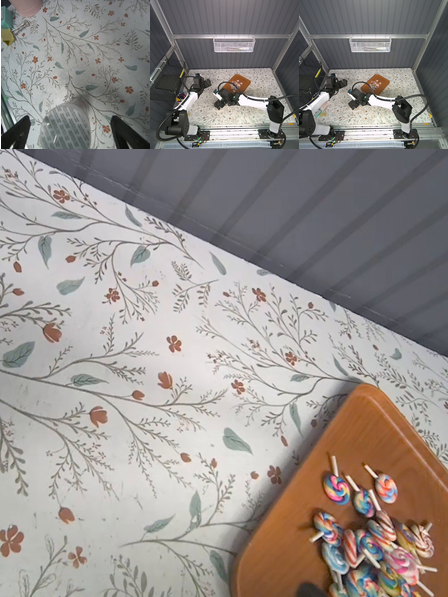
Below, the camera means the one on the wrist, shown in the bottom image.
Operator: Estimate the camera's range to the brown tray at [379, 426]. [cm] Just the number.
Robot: 48.6
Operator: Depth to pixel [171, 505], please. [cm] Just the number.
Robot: 29.0
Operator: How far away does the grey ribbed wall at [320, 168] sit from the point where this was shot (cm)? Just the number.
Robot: 41.3
